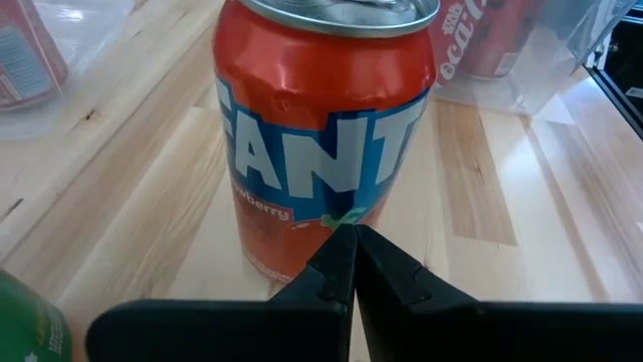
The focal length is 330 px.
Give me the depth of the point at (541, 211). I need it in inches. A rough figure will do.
8 inches
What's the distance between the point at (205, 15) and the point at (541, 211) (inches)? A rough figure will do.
14 inches
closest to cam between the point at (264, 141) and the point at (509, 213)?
the point at (264, 141)
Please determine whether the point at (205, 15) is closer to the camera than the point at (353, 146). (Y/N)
N
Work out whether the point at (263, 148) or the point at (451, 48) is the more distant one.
the point at (451, 48)
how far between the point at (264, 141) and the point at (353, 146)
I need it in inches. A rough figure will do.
1 inch
